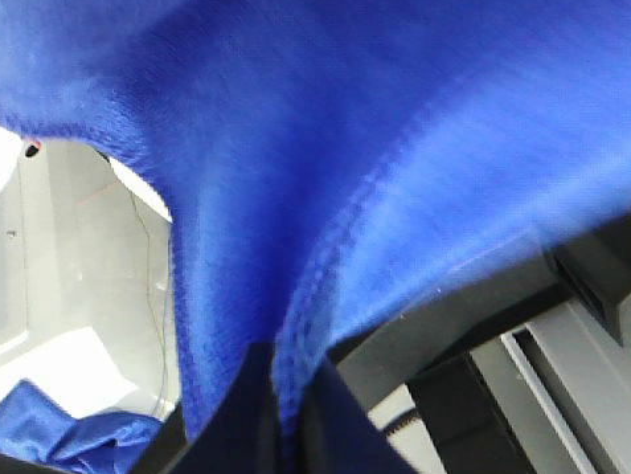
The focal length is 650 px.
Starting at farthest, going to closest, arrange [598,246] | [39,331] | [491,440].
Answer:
[39,331]
[491,440]
[598,246]

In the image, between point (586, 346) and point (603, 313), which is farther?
point (586, 346)

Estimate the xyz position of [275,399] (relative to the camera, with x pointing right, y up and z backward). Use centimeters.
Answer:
(-0.6, -2.4, -9.5)

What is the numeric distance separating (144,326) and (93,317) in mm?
104

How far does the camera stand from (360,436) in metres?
0.09

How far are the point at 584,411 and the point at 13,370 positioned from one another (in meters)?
0.61

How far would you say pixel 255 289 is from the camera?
13.2 centimetres

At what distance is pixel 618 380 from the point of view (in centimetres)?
33.8

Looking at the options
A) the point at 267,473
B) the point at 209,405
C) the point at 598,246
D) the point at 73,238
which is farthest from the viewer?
the point at 73,238

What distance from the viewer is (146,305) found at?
2.932 feet

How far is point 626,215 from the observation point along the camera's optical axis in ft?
0.82

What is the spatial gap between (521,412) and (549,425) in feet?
0.06

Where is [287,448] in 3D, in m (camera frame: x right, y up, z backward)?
(-0.004, -0.030, -0.094)

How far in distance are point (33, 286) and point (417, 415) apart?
54.0 centimetres

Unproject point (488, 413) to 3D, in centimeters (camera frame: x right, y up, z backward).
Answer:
(8.8, -9.0, -34.3)

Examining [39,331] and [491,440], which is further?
[39,331]

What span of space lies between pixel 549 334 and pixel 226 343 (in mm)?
275

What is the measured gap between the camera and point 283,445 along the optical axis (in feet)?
0.31

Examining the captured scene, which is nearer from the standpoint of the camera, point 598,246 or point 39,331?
point 598,246

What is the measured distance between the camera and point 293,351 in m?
0.11

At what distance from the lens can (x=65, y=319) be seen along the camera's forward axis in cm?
72.4

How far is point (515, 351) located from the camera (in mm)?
392

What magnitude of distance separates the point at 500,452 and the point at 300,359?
259mm
